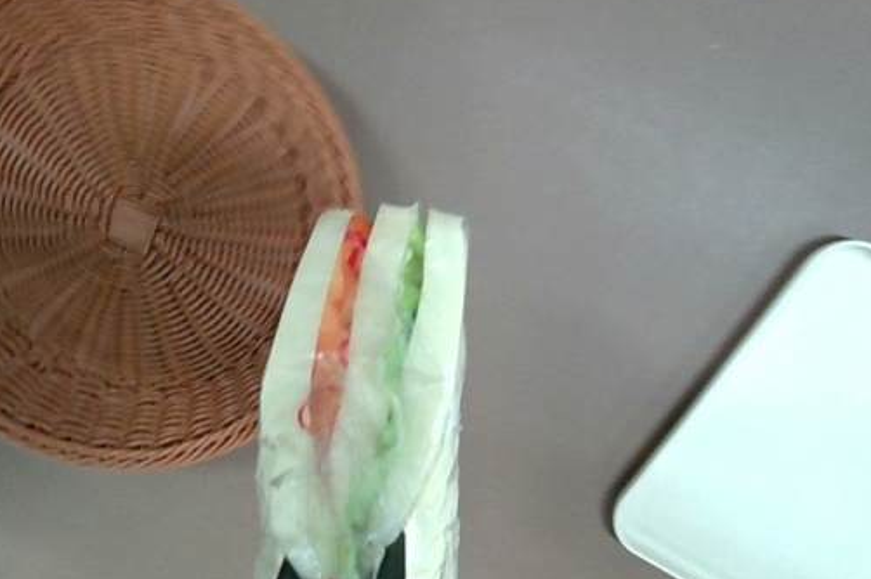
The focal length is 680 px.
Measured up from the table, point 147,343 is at 17 mm.
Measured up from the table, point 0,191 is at 17 mm.
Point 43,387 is 32 mm above the table.
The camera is 430 mm above the table.
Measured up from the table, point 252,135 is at 16 mm.
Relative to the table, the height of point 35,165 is 17 mm.
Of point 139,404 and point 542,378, point 542,378 is lower.
